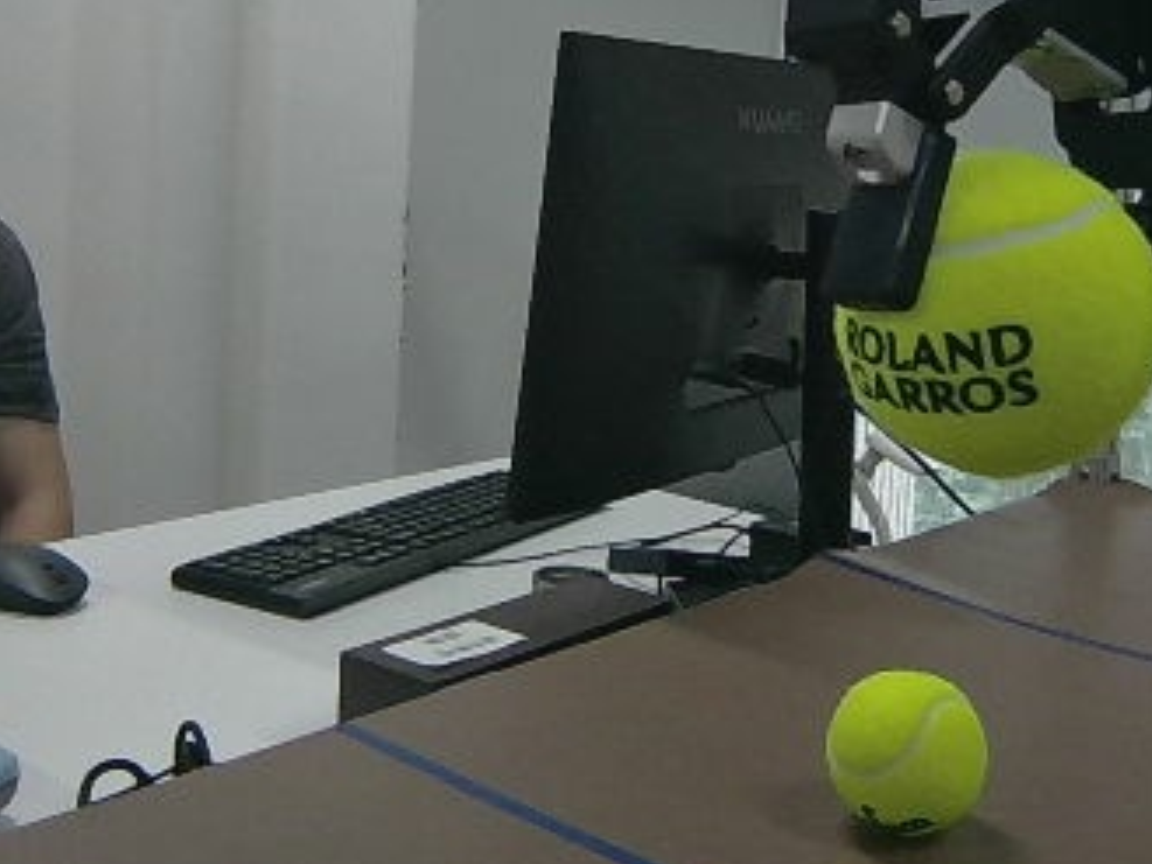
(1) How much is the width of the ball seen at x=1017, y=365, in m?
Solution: 0.053 metres
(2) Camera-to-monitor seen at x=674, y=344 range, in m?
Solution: 1.177 metres
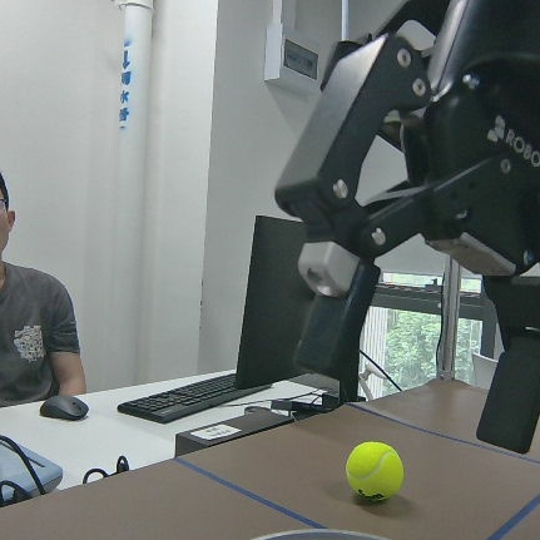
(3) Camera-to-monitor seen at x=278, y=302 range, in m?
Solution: 1.112 metres
